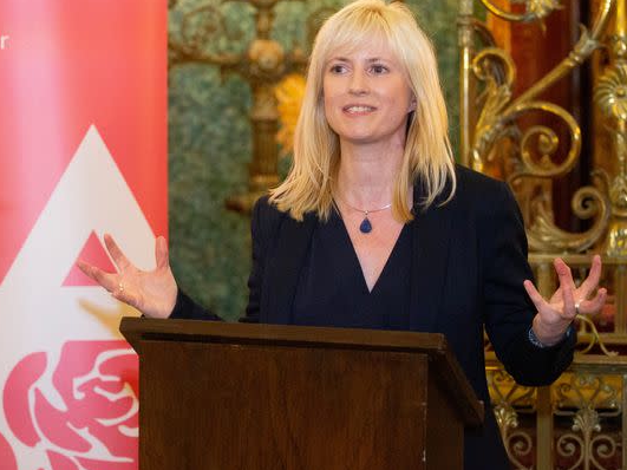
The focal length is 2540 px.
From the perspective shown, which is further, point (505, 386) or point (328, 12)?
point (328, 12)

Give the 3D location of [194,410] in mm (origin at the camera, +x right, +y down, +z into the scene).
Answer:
(-183, 269, 3897)

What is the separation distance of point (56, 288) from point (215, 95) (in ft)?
15.8

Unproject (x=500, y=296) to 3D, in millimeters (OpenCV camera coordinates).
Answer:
(363, 121, 4947)

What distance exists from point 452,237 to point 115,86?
208 centimetres

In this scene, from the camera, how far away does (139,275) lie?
4982 mm

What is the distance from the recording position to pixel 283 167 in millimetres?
11556

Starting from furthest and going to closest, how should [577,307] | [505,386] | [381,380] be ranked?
[505,386] → [577,307] → [381,380]

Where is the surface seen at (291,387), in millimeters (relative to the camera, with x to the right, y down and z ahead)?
(-33, 227, 3768)

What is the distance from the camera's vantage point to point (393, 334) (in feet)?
11.9

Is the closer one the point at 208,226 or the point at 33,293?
the point at 33,293

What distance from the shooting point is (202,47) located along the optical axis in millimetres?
11465

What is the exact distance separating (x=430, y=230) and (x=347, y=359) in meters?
1.31

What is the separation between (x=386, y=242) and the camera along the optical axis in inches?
202

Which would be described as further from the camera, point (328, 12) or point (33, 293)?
point (328, 12)

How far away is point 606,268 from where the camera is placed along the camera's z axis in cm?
794

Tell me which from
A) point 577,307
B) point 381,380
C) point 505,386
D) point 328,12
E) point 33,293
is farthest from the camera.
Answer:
point 328,12

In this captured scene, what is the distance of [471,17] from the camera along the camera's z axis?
7.92m

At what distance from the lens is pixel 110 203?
684cm

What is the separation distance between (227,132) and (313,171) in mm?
6086

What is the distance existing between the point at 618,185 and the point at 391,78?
9.22 feet

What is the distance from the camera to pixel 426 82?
203 inches

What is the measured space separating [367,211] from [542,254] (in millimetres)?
2648
